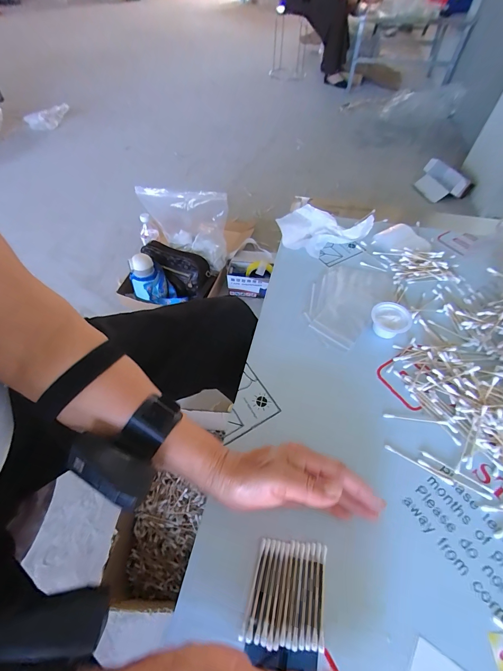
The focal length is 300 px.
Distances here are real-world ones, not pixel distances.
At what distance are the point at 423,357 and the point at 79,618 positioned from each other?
43.2 centimetres

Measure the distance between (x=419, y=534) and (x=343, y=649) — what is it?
0.120 metres

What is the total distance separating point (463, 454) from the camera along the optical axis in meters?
0.331

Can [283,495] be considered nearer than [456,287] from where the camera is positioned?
Yes

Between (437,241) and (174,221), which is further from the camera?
(174,221)

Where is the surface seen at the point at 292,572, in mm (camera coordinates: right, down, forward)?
(38, 221, 276)

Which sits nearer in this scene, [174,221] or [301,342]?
[301,342]

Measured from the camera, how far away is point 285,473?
0.248 m

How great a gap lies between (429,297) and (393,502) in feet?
1.041

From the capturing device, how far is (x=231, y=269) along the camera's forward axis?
1.060 metres

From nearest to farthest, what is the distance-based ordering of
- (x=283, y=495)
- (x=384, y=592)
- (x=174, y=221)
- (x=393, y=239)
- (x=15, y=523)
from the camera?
(x=283, y=495)
(x=384, y=592)
(x=15, y=523)
(x=393, y=239)
(x=174, y=221)

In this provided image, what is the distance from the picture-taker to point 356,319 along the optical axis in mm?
446

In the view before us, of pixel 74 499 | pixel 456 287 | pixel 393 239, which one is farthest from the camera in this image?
pixel 74 499

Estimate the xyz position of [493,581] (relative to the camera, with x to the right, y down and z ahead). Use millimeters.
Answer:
(221, 224, 270)

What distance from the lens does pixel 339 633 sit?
0.820ft

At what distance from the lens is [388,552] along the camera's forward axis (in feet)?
0.931

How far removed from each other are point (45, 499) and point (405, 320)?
512mm

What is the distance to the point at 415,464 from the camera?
32.8cm

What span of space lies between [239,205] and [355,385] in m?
1.297

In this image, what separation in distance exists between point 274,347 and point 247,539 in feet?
0.759

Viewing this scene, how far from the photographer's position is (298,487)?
0.809 feet

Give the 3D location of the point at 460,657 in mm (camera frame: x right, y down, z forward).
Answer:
(172, 264, 242)

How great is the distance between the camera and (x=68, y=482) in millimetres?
712
